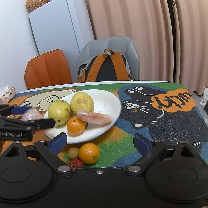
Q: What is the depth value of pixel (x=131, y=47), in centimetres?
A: ~69.8 centimetres
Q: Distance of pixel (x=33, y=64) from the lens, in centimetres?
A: ~99.8 centimetres
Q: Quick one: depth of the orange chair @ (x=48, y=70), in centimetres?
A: ~105.4 centimetres
